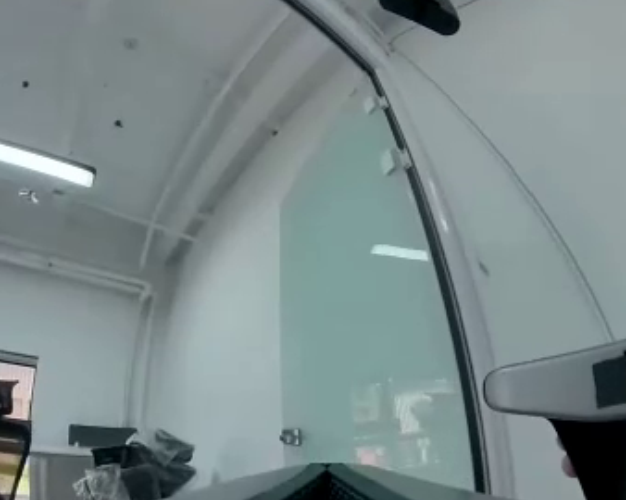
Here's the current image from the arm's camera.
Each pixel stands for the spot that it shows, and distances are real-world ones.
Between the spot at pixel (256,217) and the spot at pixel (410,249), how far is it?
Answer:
About 69.3 inches.
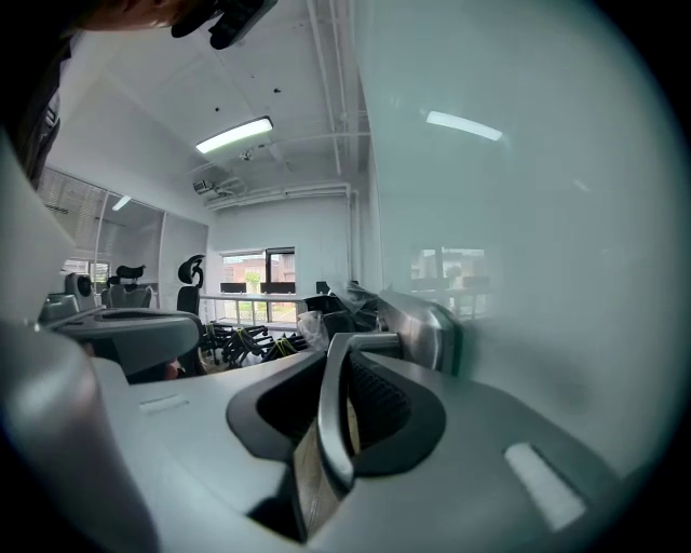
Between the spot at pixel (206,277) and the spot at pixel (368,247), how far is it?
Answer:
About 150.0 inches.
